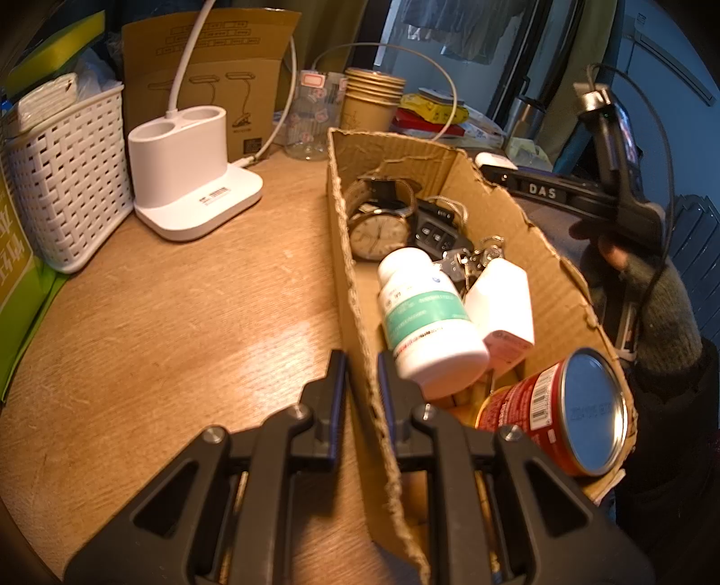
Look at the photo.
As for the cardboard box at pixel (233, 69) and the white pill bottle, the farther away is the cardboard box.
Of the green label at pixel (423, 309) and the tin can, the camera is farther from the green label.
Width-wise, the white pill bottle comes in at 3.9 cm.
